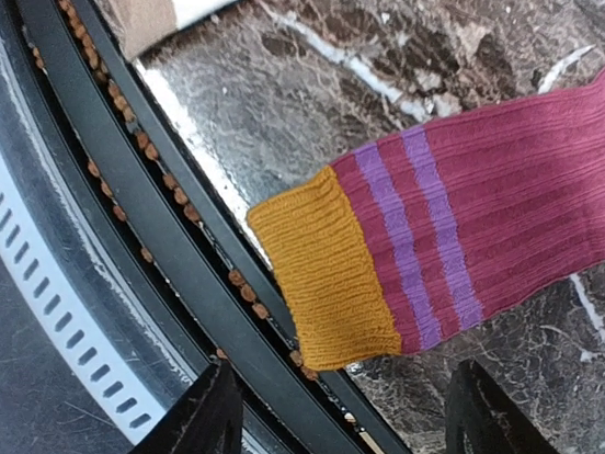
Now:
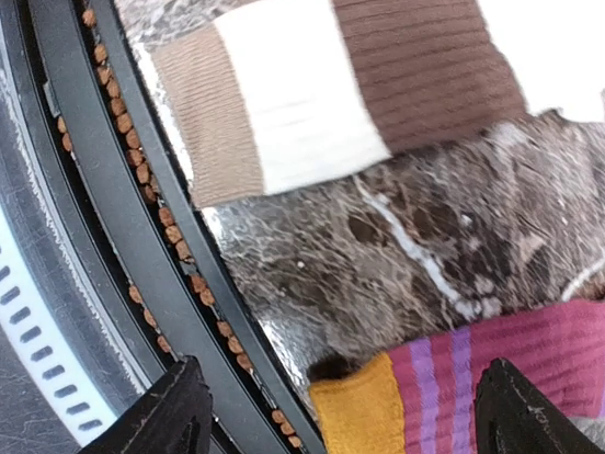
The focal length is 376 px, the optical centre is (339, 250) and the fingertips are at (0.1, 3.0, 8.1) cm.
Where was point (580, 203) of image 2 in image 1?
out of view
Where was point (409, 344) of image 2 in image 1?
[353, 151]
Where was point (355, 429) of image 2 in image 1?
[307, 263]
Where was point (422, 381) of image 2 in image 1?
[378, 192]
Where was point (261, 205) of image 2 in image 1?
[185, 50]
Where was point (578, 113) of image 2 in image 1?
out of view
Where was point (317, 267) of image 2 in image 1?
[240, 89]
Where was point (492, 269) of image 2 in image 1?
[433, 62]
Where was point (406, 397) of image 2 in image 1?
[361, 215]
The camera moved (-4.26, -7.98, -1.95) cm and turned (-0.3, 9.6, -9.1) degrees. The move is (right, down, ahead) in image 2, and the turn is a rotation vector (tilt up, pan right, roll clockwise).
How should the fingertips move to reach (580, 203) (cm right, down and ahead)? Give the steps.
Match in image 1: out of view, so can't triangulate
Depth by eye ~ 15.9 cm
Right of the camera ~ 11.9 cm
Down from the camera ~ -2.3 cm
From the fingertips = (right, down, depth) - fingertips = (11.9, -2.3, 15.9) - (0.1, 3.0, 8.1) = (11.8, -5.3, 7.8) cm
Would the fingertips close on that exact spot? no
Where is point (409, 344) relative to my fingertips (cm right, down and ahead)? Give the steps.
Match in image 1: (353, 151)
Lens distortion: small
Without the rotation = (353, 151) rotated by (0.3, -9.6, 9.1) degrees = (306, 147)
Disparity in y = 147 - 344 = -197 px
Pixels from centre = 147 - 250 = -103 px
Depth = (focal length * move down - pixels from centre * move ahead) / disparity = (376 * (-7.98) - (-103) * (-1.95)) / (-197) = (-3000.48 - 200.85) / (-197) = -3201.33 / (-197) = 16.3 cm
Right of the camera ~ 3.1 cm
Down from the camera ~ 4.2 cm
From the fingertips = (right, down, depth) - fingertips = (3.1, 4.2, 16.3) - (0.1, 3.0, 8.1) = (3.0, 1.2, 8.2) cm
Would the fingertips close on that exact spot? no
